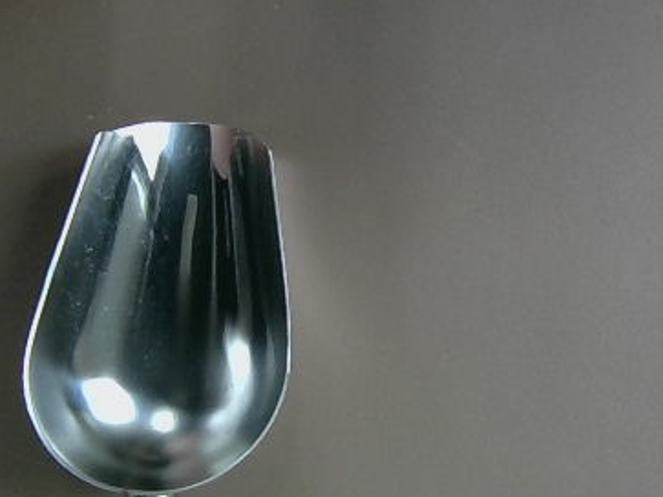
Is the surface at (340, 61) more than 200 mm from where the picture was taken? yep
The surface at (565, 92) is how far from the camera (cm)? I'd say 35.1 cm.
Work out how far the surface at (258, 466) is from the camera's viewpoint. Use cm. Roughly 35.7 cm from the viewpoint.
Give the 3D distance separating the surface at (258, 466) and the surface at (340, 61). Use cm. Just about 17.4 cm.
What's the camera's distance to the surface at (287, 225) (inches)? The depth is 14.2 in.
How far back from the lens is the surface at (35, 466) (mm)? 367 mm from the camera.
